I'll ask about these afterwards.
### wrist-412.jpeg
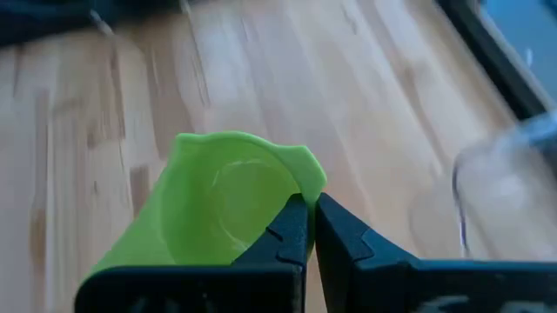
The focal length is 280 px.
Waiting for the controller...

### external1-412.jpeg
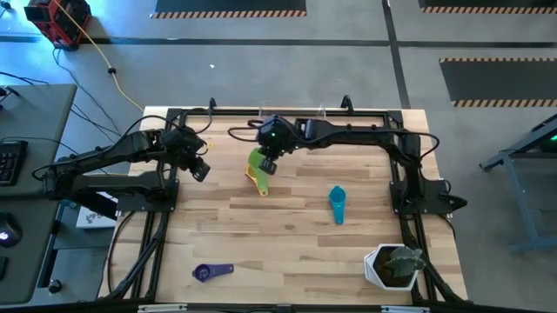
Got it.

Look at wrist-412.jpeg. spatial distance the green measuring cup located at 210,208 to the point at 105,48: 13.4 inches
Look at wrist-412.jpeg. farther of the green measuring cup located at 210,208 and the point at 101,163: the point at 101,163
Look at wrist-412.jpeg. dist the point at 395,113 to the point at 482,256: 6.2 inches
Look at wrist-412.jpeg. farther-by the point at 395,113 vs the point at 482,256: 2.2 inches
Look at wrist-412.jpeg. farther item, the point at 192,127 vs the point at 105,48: the point at 105,48
